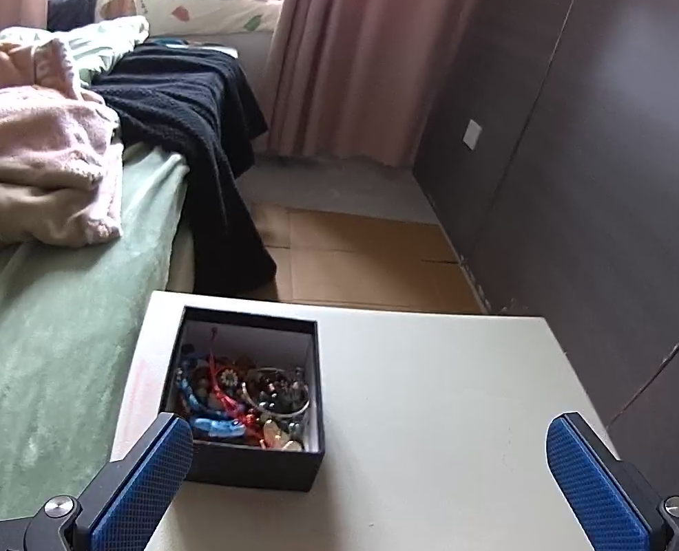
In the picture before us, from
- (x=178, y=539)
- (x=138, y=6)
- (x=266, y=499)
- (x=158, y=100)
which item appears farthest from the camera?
(x=138, y=6)

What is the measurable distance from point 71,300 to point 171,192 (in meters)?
0.249

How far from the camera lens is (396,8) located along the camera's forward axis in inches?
50.92

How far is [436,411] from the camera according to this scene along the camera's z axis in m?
0.335

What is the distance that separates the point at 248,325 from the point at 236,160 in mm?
918

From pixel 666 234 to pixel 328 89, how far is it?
1240 mm

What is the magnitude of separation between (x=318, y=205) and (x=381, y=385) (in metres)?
1.141

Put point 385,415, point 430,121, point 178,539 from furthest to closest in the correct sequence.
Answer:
point 430,121 → point 385,415 → point 178,539

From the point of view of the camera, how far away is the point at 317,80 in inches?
55.78

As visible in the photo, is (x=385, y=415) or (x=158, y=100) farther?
(x=158, y=100)

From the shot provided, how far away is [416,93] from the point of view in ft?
4.868

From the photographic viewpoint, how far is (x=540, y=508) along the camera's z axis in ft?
0.881

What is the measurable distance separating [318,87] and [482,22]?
63.5 centimetres

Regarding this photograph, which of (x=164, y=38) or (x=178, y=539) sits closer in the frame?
(x=178, y=539)

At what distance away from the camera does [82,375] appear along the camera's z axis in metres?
0.289

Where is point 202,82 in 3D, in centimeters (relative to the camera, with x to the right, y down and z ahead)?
(-32.9, -45.7, 89.3)

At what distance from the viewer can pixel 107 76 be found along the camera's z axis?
33.92 inches

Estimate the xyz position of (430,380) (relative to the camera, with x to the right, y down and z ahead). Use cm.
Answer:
(7.9, 9.3, 36.0)

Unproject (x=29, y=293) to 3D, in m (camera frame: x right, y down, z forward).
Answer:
(-0.302, 0.014, 0.332)

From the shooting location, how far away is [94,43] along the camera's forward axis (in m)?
0.861

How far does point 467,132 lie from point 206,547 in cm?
139.9

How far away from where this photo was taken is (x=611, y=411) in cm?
66.0

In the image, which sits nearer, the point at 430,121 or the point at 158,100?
the point at 158,100
